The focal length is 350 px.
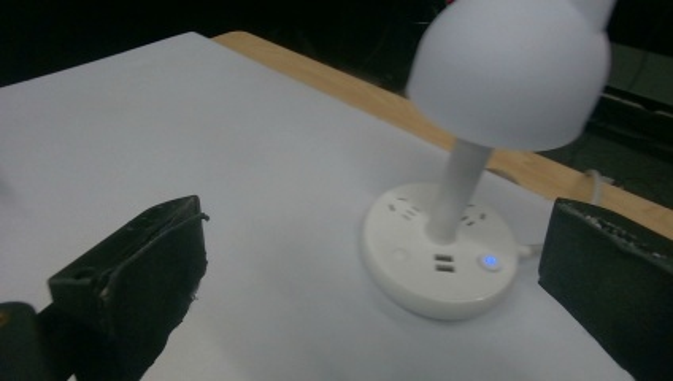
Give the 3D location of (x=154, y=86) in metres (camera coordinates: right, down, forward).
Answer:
(-0.239, -0.139, 0.454)

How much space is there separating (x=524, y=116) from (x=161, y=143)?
35.1cm

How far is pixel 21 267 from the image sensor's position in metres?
0.261

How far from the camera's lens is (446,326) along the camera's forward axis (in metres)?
0.243

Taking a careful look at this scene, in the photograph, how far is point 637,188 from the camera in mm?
1276

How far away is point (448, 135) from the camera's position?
1.443ft

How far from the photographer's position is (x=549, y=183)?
382 mm

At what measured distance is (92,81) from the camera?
45.5cm

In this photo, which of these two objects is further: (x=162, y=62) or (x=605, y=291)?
(x=162, y=62)

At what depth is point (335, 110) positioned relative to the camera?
16.92 inches

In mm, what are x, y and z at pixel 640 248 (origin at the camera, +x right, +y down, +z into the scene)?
(58, 11, 65)

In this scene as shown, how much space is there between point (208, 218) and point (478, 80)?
24.0cm

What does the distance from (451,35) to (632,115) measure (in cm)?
201.7

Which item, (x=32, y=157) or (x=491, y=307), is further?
(x=32, y=157)

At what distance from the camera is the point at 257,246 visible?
28.4 cm

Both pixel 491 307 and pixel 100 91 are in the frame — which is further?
pixel 100 91

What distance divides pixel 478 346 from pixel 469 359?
0.039ft

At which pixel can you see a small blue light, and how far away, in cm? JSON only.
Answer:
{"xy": [491, 262], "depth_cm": 24.5}
